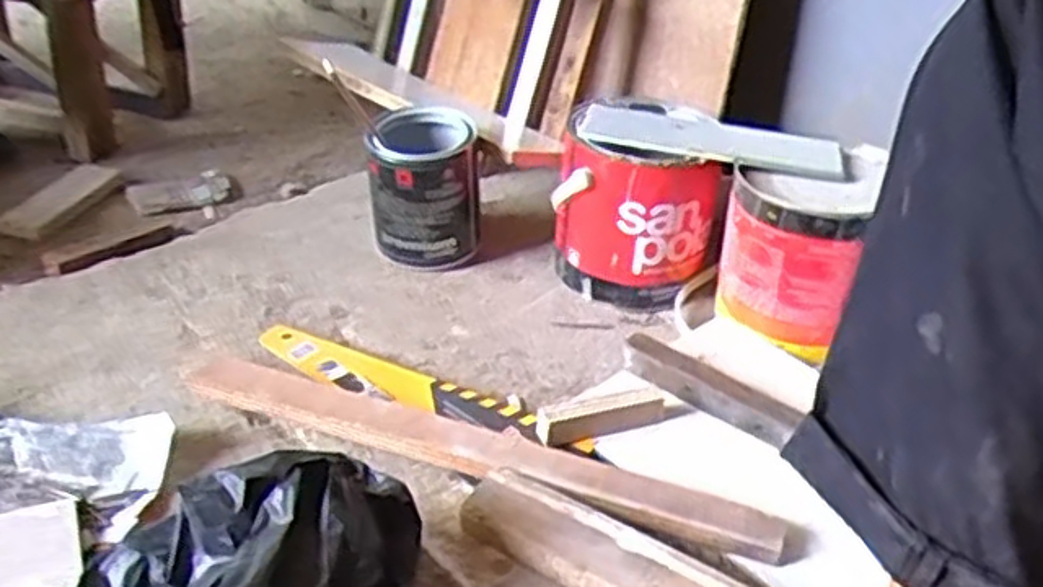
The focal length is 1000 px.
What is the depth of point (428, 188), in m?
0.960
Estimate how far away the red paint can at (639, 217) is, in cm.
100.4
